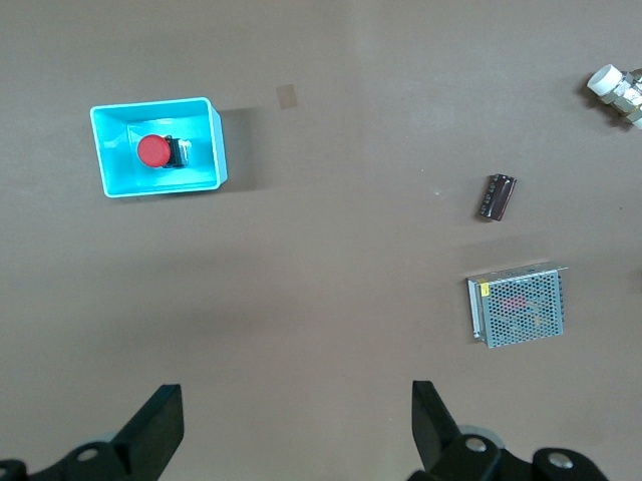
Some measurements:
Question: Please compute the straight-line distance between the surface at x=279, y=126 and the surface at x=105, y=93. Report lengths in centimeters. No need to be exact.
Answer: 24 cm.

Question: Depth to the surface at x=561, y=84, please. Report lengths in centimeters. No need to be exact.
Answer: 52 cm.

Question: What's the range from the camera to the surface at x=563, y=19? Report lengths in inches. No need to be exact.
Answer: 20 in.

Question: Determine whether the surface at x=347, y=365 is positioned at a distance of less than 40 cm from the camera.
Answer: No.

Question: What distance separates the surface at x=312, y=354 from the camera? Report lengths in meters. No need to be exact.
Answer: 0.59 m.

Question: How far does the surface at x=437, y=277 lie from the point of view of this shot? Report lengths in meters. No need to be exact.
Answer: 0.57 m.

